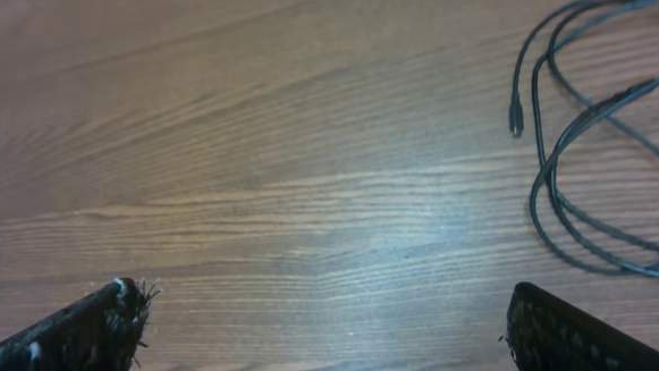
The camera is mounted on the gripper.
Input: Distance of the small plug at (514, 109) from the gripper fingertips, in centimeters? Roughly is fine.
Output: The small plug at (514, 109) is 30 cm away.
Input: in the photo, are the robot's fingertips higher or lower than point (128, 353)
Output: In the photo, the robot's fingertips appear higher than point (128, 353).
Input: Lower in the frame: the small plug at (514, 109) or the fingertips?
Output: In the frame, the fingertips appear lower than the small plug at (514, 109).
